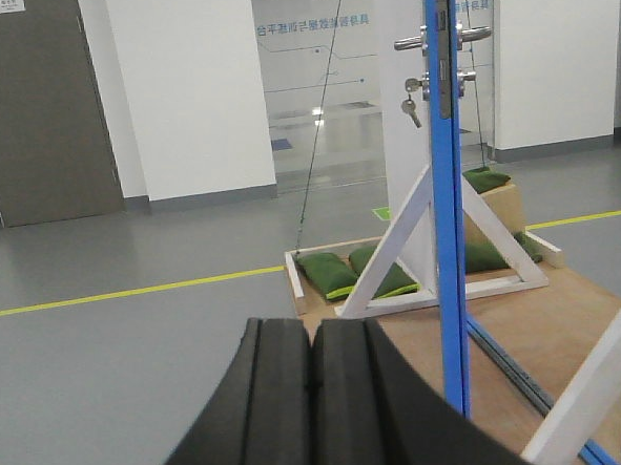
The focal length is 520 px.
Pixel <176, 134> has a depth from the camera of 3.680 m.
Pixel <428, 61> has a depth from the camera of 0.895 m.
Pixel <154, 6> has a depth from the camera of 3.432 m.
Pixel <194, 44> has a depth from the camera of 3.525 m.
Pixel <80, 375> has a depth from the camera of 1.872 m.
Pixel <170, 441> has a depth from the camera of 1.492 m.
